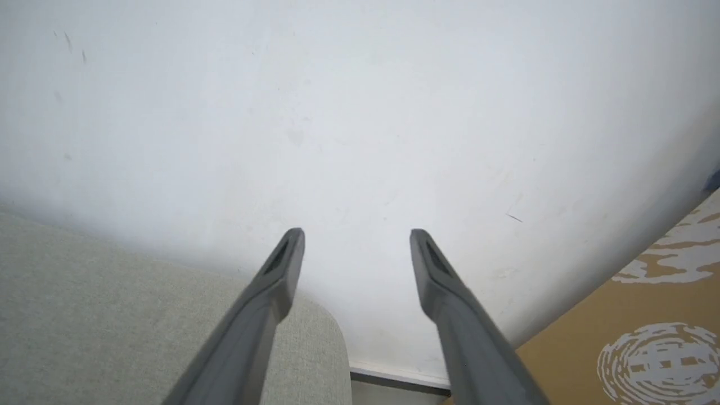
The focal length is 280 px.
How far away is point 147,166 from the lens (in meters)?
0.386

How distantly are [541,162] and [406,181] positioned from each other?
8.29 inches

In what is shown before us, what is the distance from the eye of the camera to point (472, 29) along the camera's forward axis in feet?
1.038

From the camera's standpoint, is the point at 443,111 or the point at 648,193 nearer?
the point at 443,111

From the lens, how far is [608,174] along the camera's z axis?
1.440 ft

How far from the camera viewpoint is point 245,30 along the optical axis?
11.88 inches

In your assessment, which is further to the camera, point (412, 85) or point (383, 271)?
point (383, 271)

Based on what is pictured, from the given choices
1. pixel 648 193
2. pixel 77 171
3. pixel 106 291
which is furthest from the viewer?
pixel 648 193

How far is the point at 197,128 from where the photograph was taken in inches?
14.16

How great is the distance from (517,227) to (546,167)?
4.58 inches

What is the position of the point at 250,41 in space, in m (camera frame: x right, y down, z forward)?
(-0.123, -0.180, 0.309)

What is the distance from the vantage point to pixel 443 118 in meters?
0.375

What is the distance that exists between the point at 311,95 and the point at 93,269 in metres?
0.323

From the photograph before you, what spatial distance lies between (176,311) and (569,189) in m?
0.593

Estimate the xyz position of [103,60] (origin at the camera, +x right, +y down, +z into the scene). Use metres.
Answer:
(-0.295, -0.162, 0.305)

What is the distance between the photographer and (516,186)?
445 millimetres

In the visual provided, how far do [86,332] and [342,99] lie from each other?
365 millimetres

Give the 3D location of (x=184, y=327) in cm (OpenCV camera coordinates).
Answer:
(-19.3, 14.0, 30.0)

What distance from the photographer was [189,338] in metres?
0.294

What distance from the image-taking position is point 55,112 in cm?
33.3

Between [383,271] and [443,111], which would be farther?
[383,271]

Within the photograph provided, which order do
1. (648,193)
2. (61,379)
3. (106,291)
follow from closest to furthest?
1. (61,379)
2. (106,291)
3. (648,193)

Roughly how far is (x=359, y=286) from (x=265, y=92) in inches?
14.68
